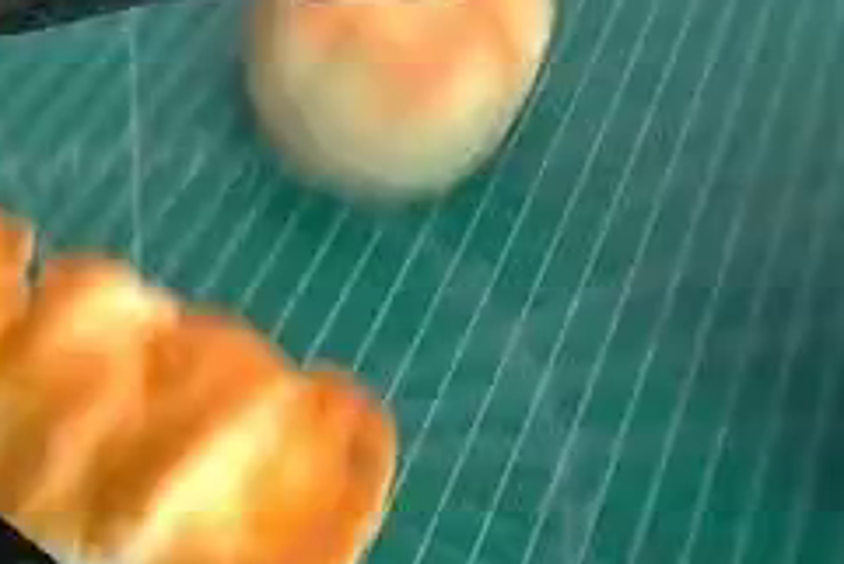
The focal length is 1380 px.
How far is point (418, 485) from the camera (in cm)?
28.0
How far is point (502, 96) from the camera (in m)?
0.312
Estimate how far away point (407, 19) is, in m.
0.306
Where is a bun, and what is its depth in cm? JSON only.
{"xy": [386, 96], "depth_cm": 30.5}
